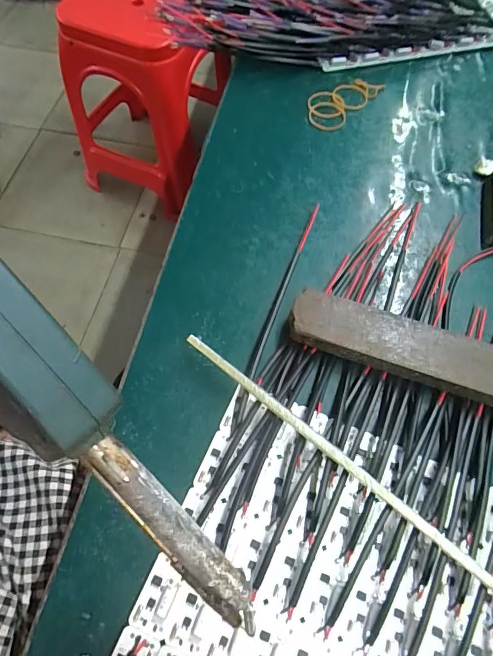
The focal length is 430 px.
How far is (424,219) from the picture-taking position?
0.336m

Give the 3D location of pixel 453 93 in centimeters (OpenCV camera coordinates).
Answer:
(19.5, -22.2, 40.5)

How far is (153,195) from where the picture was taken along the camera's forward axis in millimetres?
1125

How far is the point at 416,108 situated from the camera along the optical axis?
39.1 cm

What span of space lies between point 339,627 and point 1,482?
25.7 cm

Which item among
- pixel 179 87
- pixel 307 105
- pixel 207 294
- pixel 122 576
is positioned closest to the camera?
pixel 122 576

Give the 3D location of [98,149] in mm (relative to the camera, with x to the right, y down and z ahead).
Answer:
(-375, -453, 1085)

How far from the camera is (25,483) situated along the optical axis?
319 mm

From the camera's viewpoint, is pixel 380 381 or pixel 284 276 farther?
pixel 284 276

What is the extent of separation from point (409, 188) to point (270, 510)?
271mm

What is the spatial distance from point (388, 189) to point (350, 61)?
0.167 meters

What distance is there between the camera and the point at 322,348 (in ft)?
0.899

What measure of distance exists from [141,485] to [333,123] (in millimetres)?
353

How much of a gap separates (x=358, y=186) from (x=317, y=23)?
18.0cm

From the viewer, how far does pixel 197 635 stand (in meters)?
0.210

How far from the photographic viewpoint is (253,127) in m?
0.372

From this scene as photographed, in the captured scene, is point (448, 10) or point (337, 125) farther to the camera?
point (448, 10)

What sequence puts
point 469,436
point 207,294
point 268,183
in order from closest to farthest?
point 469,436
point 207,294
point 268,183

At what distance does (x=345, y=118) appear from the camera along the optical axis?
0.384m

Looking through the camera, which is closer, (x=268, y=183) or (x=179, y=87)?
(x=268, y=183)

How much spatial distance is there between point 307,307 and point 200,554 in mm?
166

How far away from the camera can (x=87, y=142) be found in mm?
1064

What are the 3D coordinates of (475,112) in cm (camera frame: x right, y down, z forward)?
(21.2, -19.9, 39.7)
